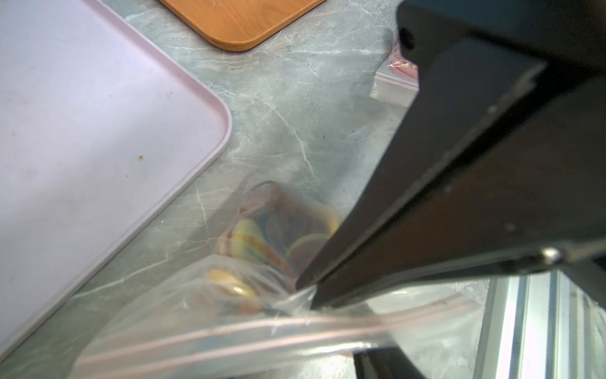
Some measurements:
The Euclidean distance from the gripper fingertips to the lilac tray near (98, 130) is 184 mm.
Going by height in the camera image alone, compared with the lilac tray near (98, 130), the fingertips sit lower.
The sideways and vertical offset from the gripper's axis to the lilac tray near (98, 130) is 148 mm to the left and 51 mm up.
